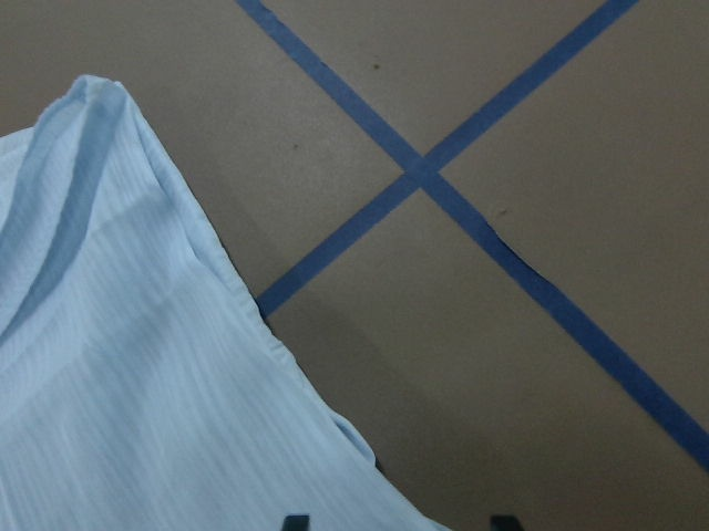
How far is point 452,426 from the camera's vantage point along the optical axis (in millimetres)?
192

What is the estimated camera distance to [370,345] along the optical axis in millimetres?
207

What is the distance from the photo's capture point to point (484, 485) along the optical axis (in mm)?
183

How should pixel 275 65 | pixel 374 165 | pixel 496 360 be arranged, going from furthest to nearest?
pixel 275 65 > pixel 374 165 > pixel 496 360

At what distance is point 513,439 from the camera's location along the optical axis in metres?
0.186

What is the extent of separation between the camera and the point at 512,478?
18.2 centimetres

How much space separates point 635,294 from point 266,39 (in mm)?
211

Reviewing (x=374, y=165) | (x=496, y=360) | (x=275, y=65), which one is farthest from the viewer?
(x=275, y=65)

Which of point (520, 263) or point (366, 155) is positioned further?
point (366, 155)

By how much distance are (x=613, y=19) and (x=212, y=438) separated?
0.248 metres

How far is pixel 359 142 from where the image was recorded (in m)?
0.236

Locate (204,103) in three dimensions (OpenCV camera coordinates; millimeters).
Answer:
(-77, -82, 261)

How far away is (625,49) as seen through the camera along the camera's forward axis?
0.222m

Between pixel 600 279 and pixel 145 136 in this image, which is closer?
pixel 600 279

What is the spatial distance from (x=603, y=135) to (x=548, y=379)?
0.104m

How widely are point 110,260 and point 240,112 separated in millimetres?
94

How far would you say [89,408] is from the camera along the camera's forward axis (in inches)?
8.47

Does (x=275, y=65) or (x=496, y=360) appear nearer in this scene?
(x=496, y=360)

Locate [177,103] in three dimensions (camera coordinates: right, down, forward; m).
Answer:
(-0.092, -0.083, 0.265)

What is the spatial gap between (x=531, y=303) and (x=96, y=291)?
187mm

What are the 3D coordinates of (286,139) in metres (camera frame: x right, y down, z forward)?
(-0.033, -0.059, 0.244)

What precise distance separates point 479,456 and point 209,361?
11.1cm

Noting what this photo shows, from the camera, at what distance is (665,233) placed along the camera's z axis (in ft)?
0.642
